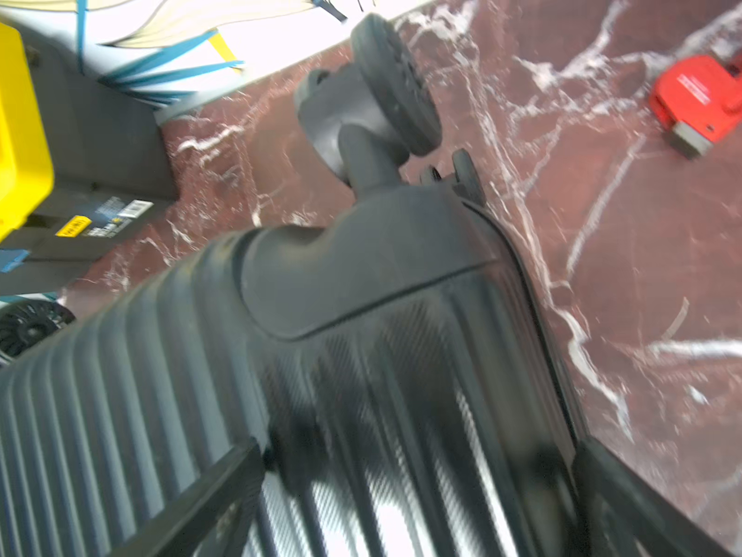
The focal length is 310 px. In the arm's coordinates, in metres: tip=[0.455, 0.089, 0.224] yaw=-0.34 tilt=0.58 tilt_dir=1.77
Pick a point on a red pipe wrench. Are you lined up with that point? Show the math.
Red pipe wrench: at (703, 97)
Where the gripper would land: (418, 453)
Error right in the image ≈ 0.150 m
Error up in the image ≈ 0.172 m
Image right, in the arm's axes = (cos(yaw), sin(yaw)) = (cos(-0.34), sin(-0.34)) = (0.943, -0.333)
Image up, in the arm's axes = (-sin(yaw), cos(yaw)) = (0.333, 0.943)
Move = error right * image right + error up * image up = 0.150 * (0.943, -0.333) + 0.172 * (0.333, 0.943) = (0.199, 0.112) m
New position = tip + move = (0.455, 0.089) + (0.199, 0.112) = (0.654, 0.201) m
Distance to move = sqrt(0.199^2 + 0.112^2) = 0.228 m
Lined up (within 0.02 m)? 0.228 >= 0.02, so no
